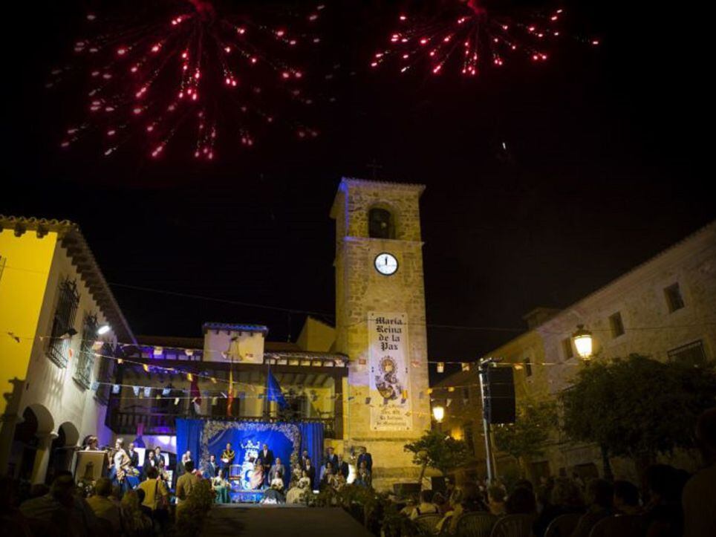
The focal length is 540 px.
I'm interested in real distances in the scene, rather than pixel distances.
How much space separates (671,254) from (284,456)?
48.1ft

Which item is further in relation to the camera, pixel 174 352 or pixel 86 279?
pixel 174 352

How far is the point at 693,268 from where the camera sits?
53.5 feet

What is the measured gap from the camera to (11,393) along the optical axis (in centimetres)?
1030

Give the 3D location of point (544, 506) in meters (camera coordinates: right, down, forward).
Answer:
(1.75, 2.23, 5.09)

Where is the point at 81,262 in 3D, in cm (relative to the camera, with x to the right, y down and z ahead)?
(-704, -15, 1345)

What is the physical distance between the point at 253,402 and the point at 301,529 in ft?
50.9

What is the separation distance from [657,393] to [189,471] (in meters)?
10.7

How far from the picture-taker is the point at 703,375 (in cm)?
1320

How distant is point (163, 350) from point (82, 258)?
30.3 feet

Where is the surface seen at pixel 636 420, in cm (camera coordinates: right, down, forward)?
(662, 362, 1299)

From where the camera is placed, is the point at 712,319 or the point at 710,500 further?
the point at 712,319

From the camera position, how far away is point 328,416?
24.0 meters

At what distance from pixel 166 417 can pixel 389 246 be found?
1258cm

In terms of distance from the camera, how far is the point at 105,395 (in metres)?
19.0

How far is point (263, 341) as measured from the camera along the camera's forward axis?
2554cm

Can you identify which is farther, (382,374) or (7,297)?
(382,374)

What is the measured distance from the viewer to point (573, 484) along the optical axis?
508 centimetres

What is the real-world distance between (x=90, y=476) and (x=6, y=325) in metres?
4.94

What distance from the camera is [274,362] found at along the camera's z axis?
22464 millimetres

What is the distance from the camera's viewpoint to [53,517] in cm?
419

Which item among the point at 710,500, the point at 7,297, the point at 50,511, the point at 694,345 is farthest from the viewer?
the point at 694,345

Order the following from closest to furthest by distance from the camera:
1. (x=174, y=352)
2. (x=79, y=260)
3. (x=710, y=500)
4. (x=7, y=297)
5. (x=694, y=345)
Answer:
(x=710, y=500)
(x=7, y=297)
(x=79, y=260)
(x=694, y=345)
(x=174, y=352)
